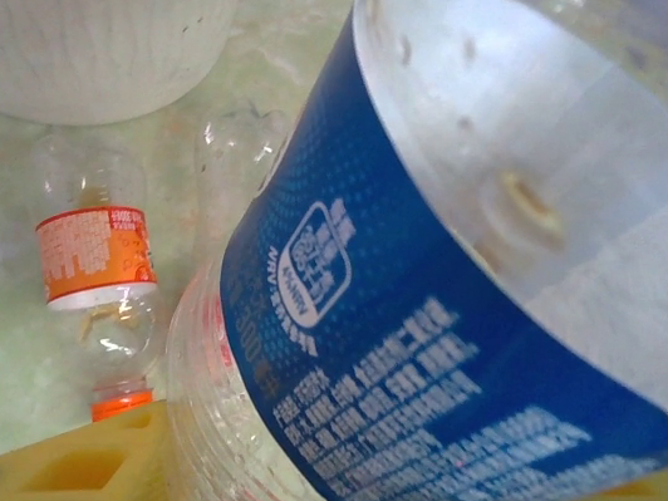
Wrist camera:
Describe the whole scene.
Clear plastic bottles are on a pale green, marbled surface, with one that has a wide blue label very close to the camera. A smaller bottle with an orange label and an orange cap is on the left. Part of a white container shows at the top left, and yellow pieces show along the bottom edge.
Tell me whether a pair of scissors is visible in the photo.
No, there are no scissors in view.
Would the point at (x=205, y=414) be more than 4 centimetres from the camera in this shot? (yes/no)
yes
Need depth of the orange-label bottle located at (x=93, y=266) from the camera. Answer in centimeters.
23.8 centimetres
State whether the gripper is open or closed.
Open, with its yellow parts apart.
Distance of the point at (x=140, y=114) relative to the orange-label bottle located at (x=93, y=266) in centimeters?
13.2 centimetres
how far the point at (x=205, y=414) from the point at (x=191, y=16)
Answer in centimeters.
24.3 centimetres
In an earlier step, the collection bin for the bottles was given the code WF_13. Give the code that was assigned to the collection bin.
The collection bin's code is WF_13.
